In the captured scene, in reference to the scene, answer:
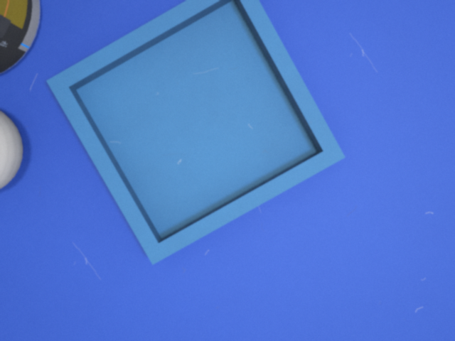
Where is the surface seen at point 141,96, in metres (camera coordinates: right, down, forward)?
(-0.041, -0.035, 0.211)

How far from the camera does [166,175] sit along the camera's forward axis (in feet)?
0.699

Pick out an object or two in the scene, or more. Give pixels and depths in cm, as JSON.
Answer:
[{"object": "tray", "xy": [195, 120], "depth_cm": 21.2}]

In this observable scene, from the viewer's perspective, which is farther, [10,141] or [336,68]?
[336,68]

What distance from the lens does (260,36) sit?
0.656 ft

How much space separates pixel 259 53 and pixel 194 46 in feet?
0.102

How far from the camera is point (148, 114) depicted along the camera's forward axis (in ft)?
0.694

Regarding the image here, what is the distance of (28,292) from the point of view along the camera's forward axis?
0.719ft

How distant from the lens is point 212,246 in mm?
218

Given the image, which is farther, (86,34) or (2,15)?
(86,34)

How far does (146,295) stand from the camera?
0.219 m

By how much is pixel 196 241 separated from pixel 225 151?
0.046 meters

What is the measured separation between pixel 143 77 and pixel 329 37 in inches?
3.56

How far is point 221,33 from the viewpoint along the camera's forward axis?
21.0 centimetres

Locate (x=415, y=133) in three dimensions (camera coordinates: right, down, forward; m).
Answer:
(0.091, -0.018, 0.215)

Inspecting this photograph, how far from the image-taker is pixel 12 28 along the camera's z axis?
188 millimetres

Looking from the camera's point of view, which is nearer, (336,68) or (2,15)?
(2,15)

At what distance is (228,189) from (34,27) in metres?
0.117
